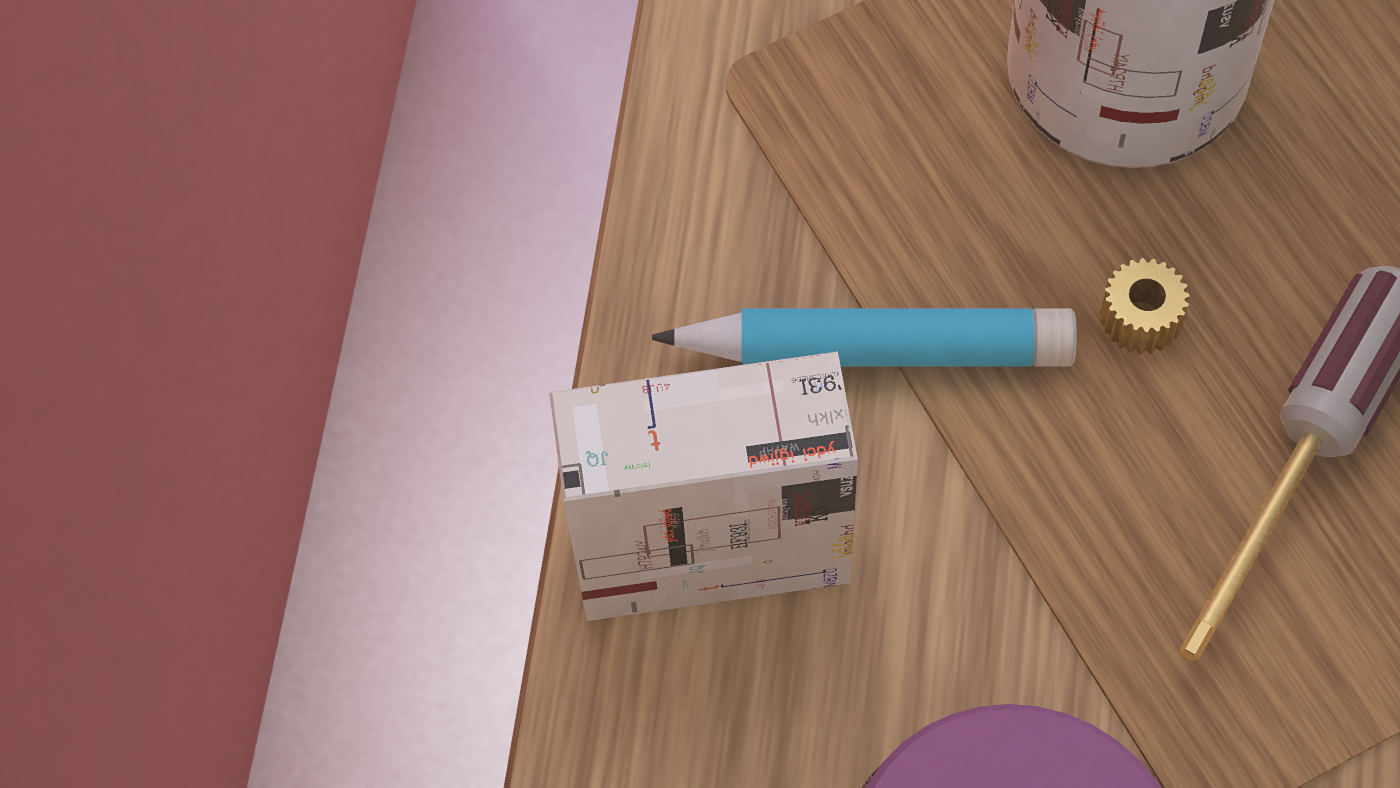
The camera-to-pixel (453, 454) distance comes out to 56.6 in.
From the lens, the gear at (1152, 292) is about 29.7 in away.
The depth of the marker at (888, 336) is 29.2 in.
